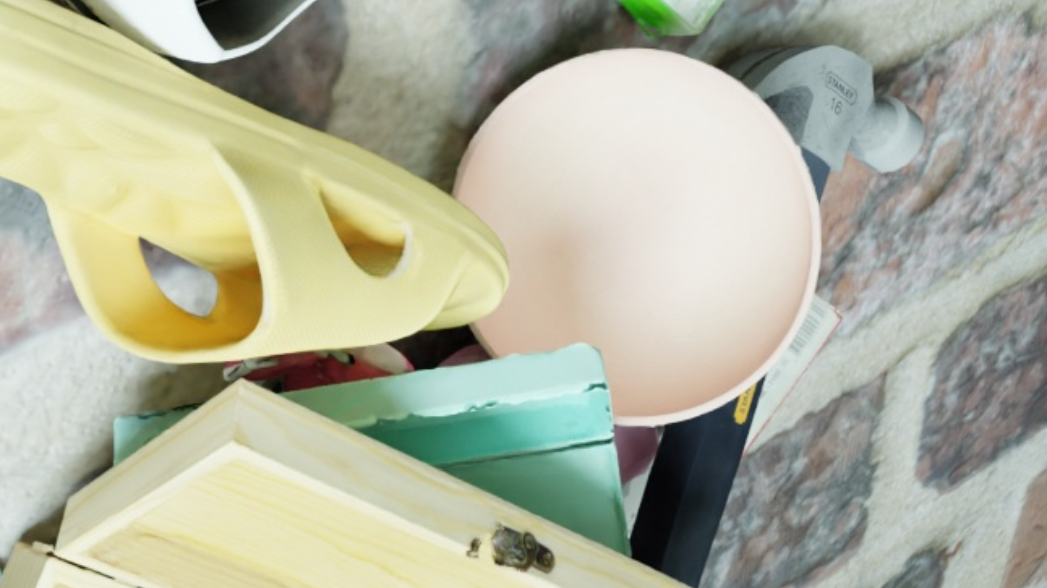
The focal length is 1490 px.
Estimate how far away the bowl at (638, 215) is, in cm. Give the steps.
Edges: (636, 48), (636, 427)
Real size ≈ 15.9 cm
Size in pixels = 427 − 48 = 379 px
Depth = focal length × real size ÷ size in pixels = 1490 × 15.9 ÷ 379 = 62.5 cm
